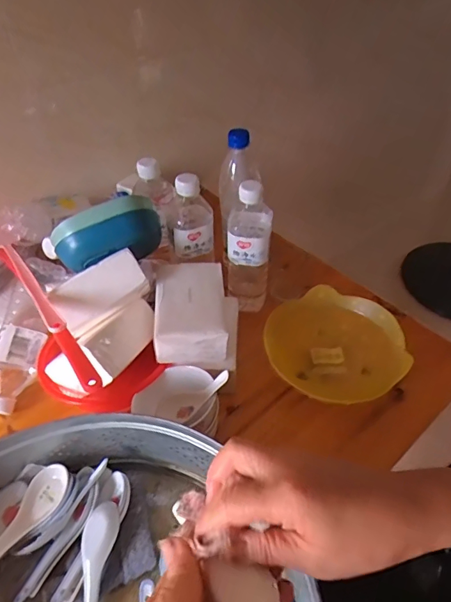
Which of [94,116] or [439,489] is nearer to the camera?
[439,489]

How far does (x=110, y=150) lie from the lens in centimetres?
76.4

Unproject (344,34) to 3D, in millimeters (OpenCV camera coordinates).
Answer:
(137, -307, 510)

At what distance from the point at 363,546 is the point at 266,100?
30.91 inches

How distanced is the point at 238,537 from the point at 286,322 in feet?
1.292

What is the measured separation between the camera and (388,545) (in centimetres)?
26.8

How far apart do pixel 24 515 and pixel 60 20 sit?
24.77 inches

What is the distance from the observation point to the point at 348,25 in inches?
18.84

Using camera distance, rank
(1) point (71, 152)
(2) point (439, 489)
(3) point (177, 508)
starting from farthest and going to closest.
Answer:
(1) point (71, 152) → (3) point (177, 508) → (2) point (439, 489)

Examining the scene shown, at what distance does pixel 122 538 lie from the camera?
45.2 centimetres

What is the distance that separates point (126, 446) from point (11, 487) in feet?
0.417

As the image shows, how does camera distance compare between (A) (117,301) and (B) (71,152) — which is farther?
(B) (71,152)

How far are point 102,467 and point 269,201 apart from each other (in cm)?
95.3

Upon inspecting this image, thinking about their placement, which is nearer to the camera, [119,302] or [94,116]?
[119,302]

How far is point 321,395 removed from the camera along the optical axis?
1.772 ft

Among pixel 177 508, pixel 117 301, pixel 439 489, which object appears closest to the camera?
pixel 439 489

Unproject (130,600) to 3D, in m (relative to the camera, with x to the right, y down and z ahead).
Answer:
(-0.092, 0.292, 0.434)

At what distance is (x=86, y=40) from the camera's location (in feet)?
2.076

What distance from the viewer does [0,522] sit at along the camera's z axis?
0.464 meters

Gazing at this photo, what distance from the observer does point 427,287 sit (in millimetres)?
1626

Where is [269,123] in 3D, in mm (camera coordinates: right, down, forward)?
(92, -370, 927)

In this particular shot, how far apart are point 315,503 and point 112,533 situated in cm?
26.6

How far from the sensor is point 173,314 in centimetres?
53.1
